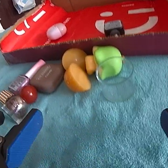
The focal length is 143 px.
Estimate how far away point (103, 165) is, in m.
0.103
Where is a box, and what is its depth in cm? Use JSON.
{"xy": [104, 42], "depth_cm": 18.2}
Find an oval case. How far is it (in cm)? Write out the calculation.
Location: (56, 31)
Opposite edges: (47, 37), (65, 25)
Size in pixels = sqrt((65 - 47)^2 + (37 - 25)^2) = 22 px
True size ≈ 4.6 cm
Depth = focal length * true size / size in pixels = 143 * 4.6 / 22 = 29.9 cm
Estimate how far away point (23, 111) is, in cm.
16.0
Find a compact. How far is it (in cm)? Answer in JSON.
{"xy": [47, 78], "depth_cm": 18.4}
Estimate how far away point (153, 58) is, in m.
0.189
